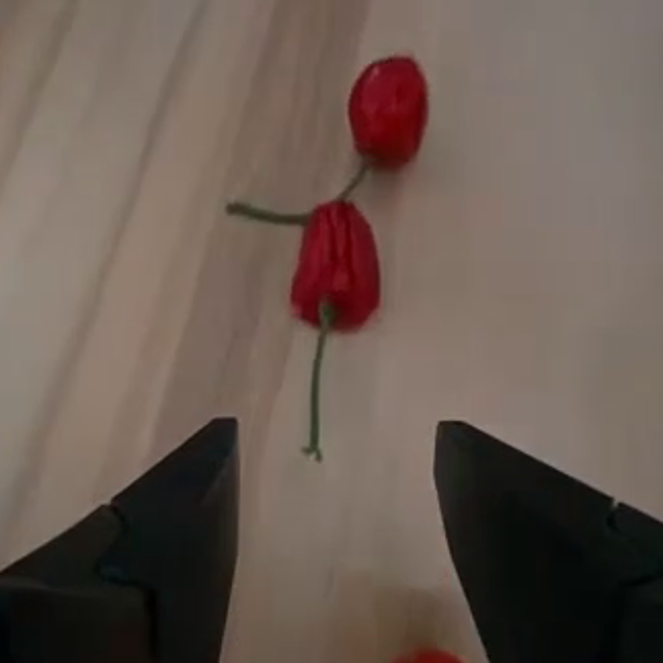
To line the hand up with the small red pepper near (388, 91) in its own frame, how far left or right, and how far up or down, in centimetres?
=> 2cm to the right and 6cm up
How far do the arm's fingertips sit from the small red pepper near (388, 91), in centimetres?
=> About 10cm
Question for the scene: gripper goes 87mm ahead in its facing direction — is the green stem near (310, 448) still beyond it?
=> No
